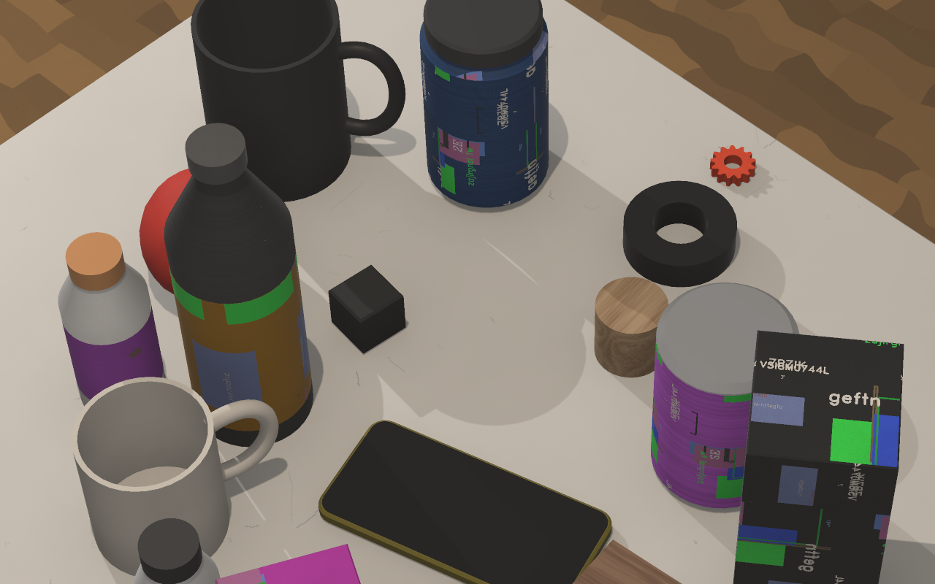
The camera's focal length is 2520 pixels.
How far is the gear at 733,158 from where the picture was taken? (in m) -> I'd estimate 1.52 metres.
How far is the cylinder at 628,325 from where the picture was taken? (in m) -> I'd estimate 1.39 metres.
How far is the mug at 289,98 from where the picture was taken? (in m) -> I'd estimate 1.45 metres.
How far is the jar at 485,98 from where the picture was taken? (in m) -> I'd estimate 1.43 metres.
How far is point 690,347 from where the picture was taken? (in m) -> I'd estimate 1.29 metres.
